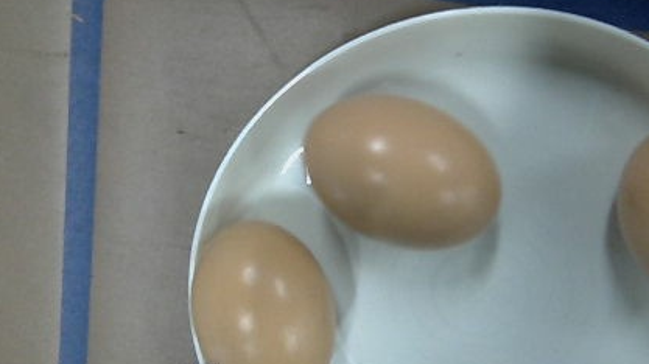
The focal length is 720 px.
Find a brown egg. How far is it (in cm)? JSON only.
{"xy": [263, 305], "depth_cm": 20.2}
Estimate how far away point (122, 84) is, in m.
0.23
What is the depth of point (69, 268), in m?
0.24
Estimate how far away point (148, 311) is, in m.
0.25
